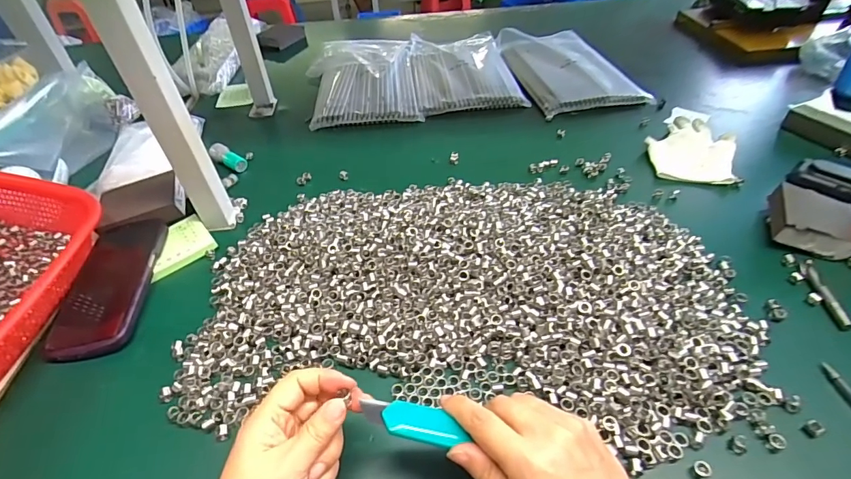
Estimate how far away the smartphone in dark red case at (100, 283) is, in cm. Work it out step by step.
Edges: (146, 220), (76, 360)
Actual size ~ 16.5 cm
Apparent size = sqrt((146 - 76)**2 + (360 - 220)**2) = 157 px
Focal length ~ 420 px
Depth = focal length * actual size / apparent size = 420 * 16.5 / 157 = 44.1 cm
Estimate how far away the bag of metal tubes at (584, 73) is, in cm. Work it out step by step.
Edges: (496, 38), (655, 101)
Actual size ~ 32.3 cm
Apparent size = sqrt((655 - 496)**2 + (101 - 38)**2) = 171 px
Depth = focal length * actual size / apparent size = 420 * 32.3 / 171 = 79.3 cm
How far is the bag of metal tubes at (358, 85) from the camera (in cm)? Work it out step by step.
Edges: (310, 120), (424, 120)
Actual size ~ 21.5 cm
Apparent size = 424 - 310 = 114 px
Depth = focal length * actual size / apparent size = 420 * 21.5 / 114 = 79.2 cm
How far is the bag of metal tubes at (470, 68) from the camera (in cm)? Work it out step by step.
Edges: (417, 102), (530, 102)
Actual size ~ 21.7 cm
Apparent size = 530 - 417 = 113 px
Depth = focal length * actual size / apparent size = 420 * 21.7 / 113 = 80.7 cm
